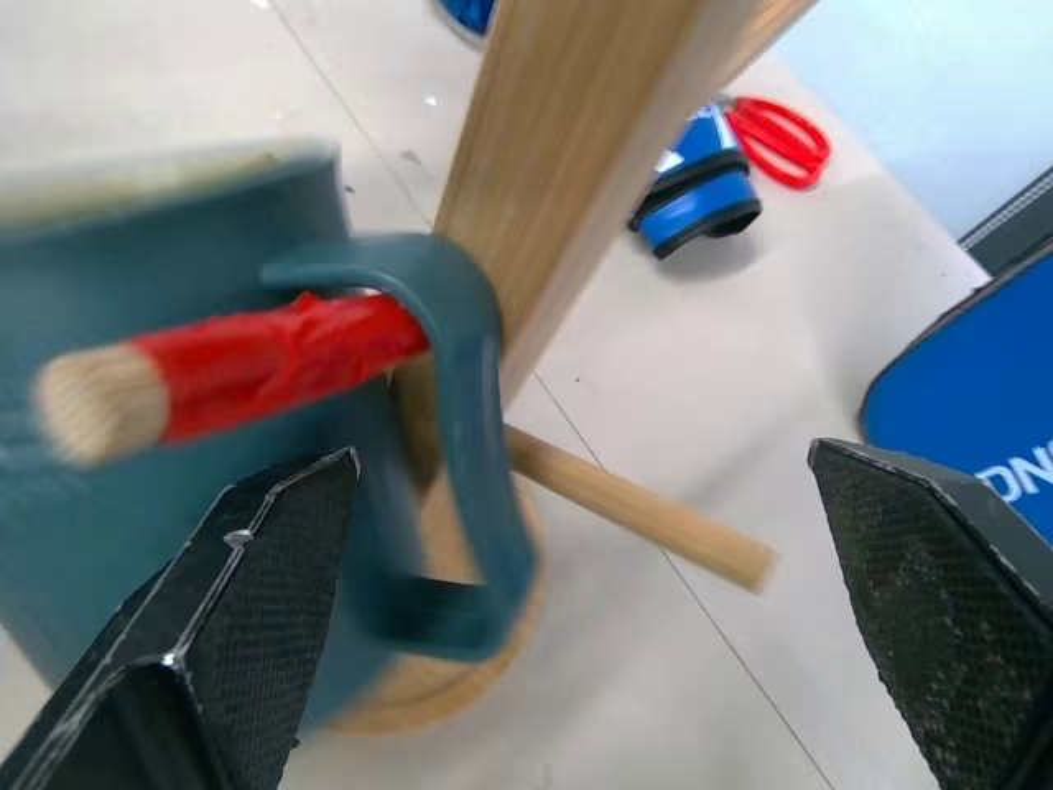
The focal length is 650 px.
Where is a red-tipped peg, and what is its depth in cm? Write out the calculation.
Position in the image: (298, 353)
Opposite edges: (214, 318), (242, 423)
Size in the image = √((242 − 214)² + (423 − 318)²) = 109 px
Actual size ≈ 1.2 cm
Depth = focal length × actual size / size in the image = 650 × 1.2 / 109 = 7.2 cm
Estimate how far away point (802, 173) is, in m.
0.48
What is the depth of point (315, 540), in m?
0.08
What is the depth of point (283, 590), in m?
0.07
